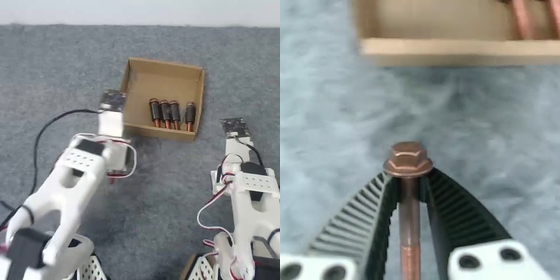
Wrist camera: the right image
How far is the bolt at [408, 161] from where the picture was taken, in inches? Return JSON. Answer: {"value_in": 4.4}
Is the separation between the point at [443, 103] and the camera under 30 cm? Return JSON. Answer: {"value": true}
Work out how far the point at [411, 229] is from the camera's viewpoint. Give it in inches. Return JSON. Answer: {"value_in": 4.9}
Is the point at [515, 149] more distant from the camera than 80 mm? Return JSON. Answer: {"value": true}
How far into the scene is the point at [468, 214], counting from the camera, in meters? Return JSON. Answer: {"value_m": 0.091}
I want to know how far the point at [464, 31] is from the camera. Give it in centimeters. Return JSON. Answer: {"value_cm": 14.8}
